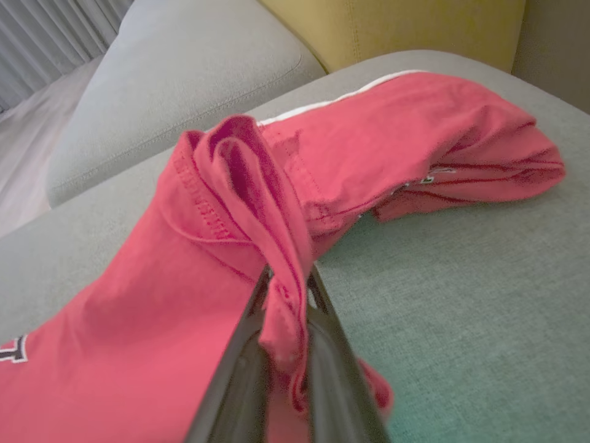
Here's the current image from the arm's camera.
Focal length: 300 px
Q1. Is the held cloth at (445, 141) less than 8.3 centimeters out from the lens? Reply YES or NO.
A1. NO

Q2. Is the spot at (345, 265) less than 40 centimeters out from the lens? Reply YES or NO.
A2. YES

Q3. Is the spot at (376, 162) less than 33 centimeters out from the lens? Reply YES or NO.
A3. YES

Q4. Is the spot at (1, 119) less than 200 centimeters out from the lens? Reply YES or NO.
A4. NO

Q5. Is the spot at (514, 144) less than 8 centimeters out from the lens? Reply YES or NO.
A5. NO

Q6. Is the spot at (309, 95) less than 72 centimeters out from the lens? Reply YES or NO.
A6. YES

